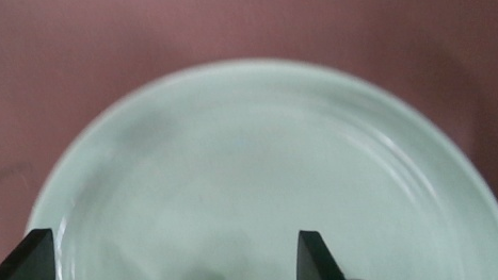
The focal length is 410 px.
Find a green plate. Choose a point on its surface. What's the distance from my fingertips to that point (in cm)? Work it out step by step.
Where the fingertips would meet: at (175, 254), depth ≈ 16.4 cm
Green plate: at (192, 184), depth ≈ 18.6 cm
Ahead = object depth − fingertip depth = 18.6 − 16.4 = 2.2 cm
Right of the fingertips ≈ 0.6 cm
Down from the fingertips ≈ -2.3 cm
Total distance = √(ahead² + right² + down²) = √(2.2² + 0.6² + (-2.3)²) = 3.2 cm
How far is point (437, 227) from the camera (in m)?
0.171
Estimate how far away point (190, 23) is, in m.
0.190
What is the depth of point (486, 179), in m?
0.176
